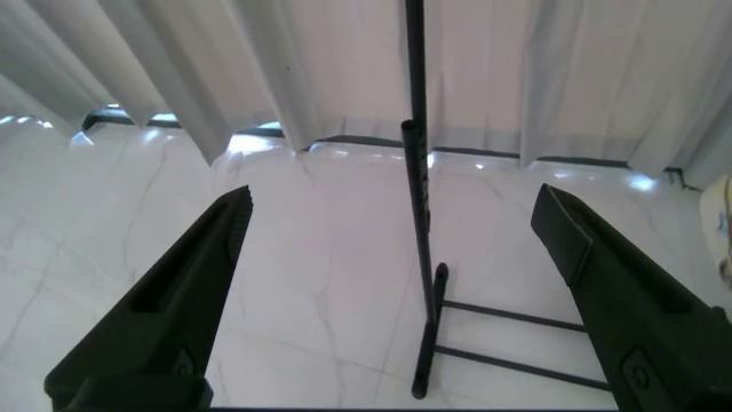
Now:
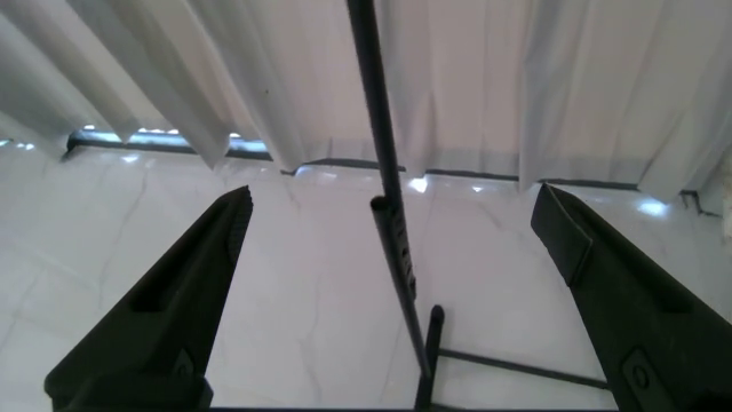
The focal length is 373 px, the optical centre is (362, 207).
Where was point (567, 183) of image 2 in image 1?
[564, 161]
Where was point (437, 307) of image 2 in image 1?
[442, 265]
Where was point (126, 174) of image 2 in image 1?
[145, 151]
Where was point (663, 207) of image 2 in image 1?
[651, 182]
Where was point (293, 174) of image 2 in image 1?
[307, 150]
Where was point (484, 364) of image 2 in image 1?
[485, 315]
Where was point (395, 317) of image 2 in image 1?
[403, 275]
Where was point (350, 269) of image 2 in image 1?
[361, 234]
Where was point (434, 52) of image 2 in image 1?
[446, 33]
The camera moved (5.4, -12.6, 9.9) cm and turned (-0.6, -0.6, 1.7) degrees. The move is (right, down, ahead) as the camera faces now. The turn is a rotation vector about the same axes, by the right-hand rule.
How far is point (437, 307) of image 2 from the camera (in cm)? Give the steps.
In image 1: (442, 265)
Lens distortion: small
Without the rotation = (442, 265) rotated by (0.6, 0.6, -1.7) degrees = (448, 259)
Disparity in y = 259 - 307 = -48 px
Pixels from centre = 259 - 207 = 52 px
Depth = (focal length * move down - pixels from centre * move ahead) / disparity = (373 * (-12.6) - 52 * 9.9) / (-48) = (-4699.8 - 514.8) / (-48) = -5214.6 / (-48) = 108.6 cm
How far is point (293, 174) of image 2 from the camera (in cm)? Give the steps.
In image 1: (307, 150)
Lens distortion: small
Without the rotation = (307, 150) rotated by (0.6, 0.6, -1.7) degrees = (309, 148)
Disparity in y = 148 - 174 = -26 px
Pixels from centre = 148 - 207 = -59 px
Depth = (focal length * move down - pixels from centre * move ahead) / disparity = (373 * (-12.6) - (-59) * 9.9) / (-26) = (-4699.8 - (-584.1)) / (-26) = -4115.7 / (-26) = 158.3 cm
